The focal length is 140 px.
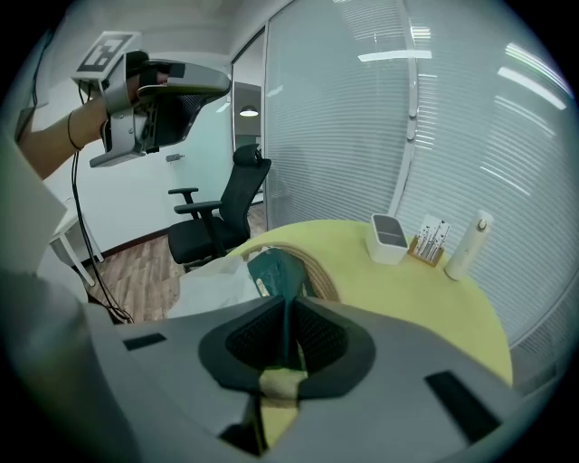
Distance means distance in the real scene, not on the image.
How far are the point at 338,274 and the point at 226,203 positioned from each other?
3.331 ft

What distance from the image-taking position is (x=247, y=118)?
6.385 ft

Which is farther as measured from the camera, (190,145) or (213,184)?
(213,184)

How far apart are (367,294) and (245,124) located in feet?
9.244

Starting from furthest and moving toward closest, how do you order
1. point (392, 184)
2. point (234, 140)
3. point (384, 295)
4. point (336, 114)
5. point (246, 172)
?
1. point (234, 140)
2. point (246, 172)
3. point (336, 114)
4. point (392, 184)
5. point (384, 295)

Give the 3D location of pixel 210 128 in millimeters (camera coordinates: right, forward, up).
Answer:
(-994, 1285, 1231)

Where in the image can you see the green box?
(275,271)

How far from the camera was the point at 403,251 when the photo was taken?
0.290 metres

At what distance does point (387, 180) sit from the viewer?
20.18 inches

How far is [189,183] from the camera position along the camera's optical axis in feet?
4.610

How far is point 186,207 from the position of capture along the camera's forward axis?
0.518 metres

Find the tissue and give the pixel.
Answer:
(213, 275)

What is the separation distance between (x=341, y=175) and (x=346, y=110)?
13.32 inches

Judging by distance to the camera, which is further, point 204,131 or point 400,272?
point 204,131

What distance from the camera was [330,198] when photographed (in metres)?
0.775

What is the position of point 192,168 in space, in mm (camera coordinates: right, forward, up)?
(-1213, 1358, 744)

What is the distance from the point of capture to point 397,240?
327 mm

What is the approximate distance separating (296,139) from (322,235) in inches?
27.92

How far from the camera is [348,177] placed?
65.0cm
